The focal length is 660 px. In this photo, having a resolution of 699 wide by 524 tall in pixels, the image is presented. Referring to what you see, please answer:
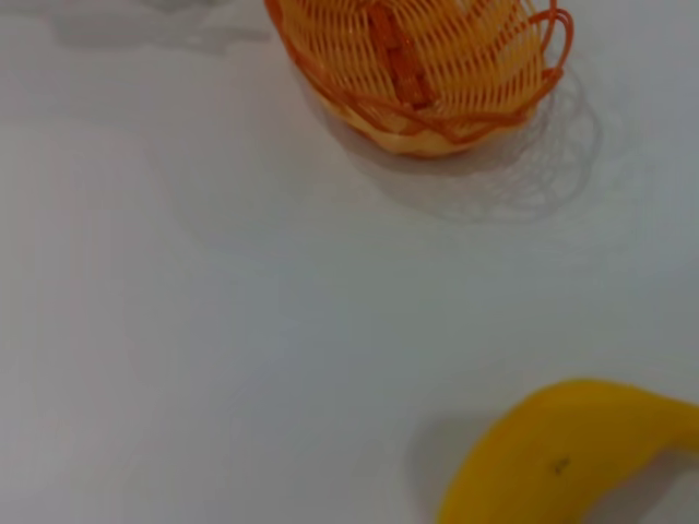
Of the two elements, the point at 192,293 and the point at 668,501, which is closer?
the point at 668,501

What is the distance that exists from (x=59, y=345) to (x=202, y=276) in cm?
5.8

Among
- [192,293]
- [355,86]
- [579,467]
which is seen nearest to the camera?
[579,467]

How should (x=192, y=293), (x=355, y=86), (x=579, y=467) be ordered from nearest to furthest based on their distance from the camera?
(x=579, y=467) → (x=192, y=293) → (x=355, y=86)

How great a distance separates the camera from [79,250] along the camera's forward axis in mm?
274

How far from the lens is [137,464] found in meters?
0.226

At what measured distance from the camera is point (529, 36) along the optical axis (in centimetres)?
31.8

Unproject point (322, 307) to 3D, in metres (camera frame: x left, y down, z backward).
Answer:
(0.013, 0.017, -0.258)

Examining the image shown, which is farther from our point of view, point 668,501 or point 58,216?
point 58,216

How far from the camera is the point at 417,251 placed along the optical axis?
0.895 ft

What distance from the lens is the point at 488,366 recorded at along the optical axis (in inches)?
9.63

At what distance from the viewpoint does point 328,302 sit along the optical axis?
0.260 metres

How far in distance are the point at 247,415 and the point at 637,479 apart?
0.448 ft

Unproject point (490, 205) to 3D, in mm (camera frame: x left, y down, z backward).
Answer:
(-58, -25, -286)

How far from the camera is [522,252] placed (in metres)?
0.272

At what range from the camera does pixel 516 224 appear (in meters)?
0.280

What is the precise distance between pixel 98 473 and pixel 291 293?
9.2 centimetres

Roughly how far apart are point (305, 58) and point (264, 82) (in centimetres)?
4.7

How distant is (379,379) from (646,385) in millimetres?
96

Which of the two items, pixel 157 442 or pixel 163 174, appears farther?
pixel 163 174

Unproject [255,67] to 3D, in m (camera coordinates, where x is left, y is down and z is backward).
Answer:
(0.051, -0.099, -0.337)

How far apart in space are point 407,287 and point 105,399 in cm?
12.0

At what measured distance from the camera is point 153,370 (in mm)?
245
